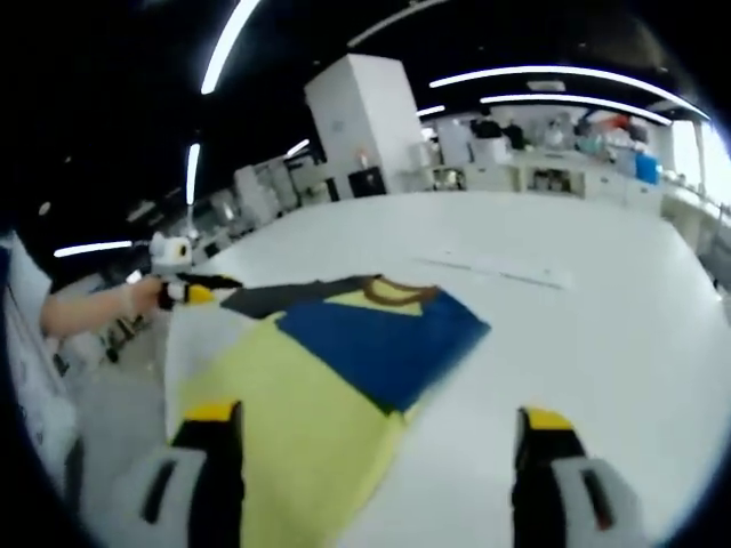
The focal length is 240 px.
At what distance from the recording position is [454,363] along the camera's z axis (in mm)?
241

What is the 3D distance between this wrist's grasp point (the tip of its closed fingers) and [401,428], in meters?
0.09

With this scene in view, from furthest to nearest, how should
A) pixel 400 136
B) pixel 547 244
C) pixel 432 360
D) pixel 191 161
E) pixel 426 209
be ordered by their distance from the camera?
pixel 191 161, pixel 400 136, pixel 426 209, pixel 547 244, pixel 432 360

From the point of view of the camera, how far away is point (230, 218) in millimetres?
4865

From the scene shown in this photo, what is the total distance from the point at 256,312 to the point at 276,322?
0.11 metres

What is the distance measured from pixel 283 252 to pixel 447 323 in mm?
719

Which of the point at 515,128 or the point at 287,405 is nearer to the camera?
the point at 287,405

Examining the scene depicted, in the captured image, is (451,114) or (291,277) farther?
(451,114)

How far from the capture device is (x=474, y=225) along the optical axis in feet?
1.86

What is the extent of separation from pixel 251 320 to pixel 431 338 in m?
0.38

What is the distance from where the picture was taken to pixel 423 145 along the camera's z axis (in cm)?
217.1

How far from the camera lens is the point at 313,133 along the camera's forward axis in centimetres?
281.7

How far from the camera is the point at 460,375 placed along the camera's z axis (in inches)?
9.18

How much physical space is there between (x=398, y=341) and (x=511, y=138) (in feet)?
18.84

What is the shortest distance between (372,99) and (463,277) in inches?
113.97

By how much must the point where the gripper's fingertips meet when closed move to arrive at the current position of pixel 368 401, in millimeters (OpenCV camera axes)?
(-19, 54, 105)

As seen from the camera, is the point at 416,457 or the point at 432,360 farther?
the point at 432,360

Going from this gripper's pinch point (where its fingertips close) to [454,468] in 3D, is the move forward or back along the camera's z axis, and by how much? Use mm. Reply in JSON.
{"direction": "forward", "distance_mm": 25}

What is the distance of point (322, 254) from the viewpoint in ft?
2.23

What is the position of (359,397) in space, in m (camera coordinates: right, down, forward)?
(-0.018, 0.109, 0.240)

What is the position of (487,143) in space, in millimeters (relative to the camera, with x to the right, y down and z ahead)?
(1032, -1426, 1718)

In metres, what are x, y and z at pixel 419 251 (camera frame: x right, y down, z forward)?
(0.096, -0.098, 0.513)

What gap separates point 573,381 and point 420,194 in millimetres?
1056

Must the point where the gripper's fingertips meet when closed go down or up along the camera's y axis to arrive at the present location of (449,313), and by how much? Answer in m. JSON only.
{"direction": "up", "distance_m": 0.032}

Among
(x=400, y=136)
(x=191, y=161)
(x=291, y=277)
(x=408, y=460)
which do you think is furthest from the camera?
(x=191, y=161)

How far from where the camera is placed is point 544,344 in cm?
22.4

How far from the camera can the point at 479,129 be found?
10.147 ft
